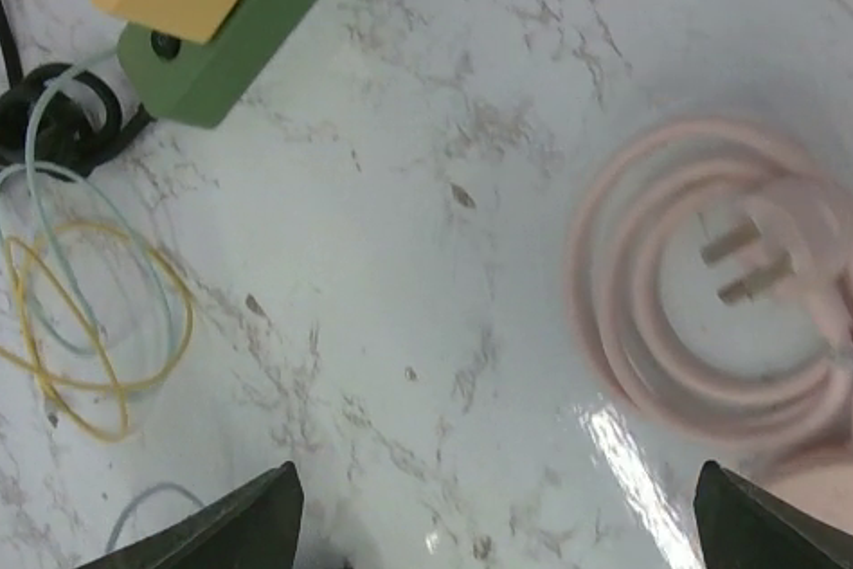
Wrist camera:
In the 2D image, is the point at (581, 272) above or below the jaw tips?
above
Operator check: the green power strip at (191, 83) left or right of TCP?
left
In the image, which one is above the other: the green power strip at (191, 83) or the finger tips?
the green power strip at (191, 83)
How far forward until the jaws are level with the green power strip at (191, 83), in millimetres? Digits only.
216
